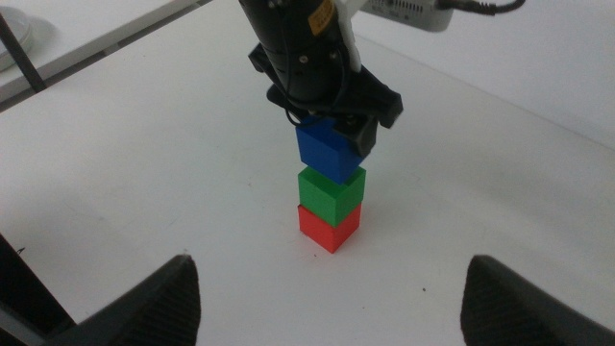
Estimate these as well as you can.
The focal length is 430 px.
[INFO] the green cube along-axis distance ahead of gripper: 11 in.
